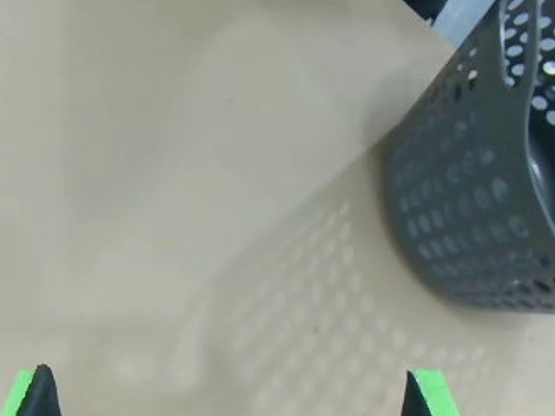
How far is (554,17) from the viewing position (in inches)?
16.16

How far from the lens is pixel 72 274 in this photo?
0.413 m

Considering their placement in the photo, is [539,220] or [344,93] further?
[344,93]

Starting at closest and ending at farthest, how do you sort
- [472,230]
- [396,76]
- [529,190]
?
[529,190] < [472,230] < [396,76]

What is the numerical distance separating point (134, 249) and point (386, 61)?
0.915 ft

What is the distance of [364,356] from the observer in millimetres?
464

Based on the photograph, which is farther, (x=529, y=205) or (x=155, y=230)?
(x=155, y=230)

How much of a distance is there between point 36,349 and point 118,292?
72 millimetres

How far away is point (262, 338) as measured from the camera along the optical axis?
1.455 feet

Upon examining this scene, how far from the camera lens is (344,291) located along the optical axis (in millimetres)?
471

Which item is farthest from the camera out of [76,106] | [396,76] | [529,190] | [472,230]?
[396,76]

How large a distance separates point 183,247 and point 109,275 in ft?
0.191

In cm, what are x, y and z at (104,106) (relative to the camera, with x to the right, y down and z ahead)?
(-13.2, -7.8, 44.8)

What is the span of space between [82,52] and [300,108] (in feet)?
0.598

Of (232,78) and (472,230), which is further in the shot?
(232,78)

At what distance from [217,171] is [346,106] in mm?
129

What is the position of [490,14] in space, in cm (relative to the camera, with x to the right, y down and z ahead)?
(12.5, -11.2, 32.7)

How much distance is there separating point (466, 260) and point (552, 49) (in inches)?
7.59

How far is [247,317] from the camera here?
44.3cm

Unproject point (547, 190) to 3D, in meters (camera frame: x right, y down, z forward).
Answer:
(0.258, -0.017, 0.541)

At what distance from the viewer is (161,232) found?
0.439 metres

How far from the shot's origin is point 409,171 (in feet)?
1.432

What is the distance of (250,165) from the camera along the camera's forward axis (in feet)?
1.547
